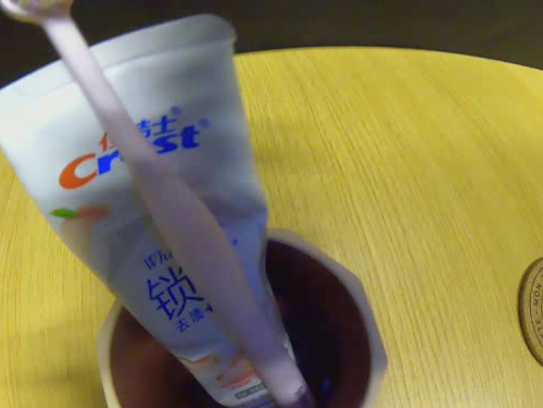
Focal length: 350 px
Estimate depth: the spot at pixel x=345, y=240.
20.1 centimeters
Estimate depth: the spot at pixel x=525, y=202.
21.9 centimeters
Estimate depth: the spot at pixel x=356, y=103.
26.8 centimeters
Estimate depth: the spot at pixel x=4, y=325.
17.4 centimeters
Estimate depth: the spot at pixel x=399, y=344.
16.6 centimeters
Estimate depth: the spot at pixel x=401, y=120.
25.9 centimeters
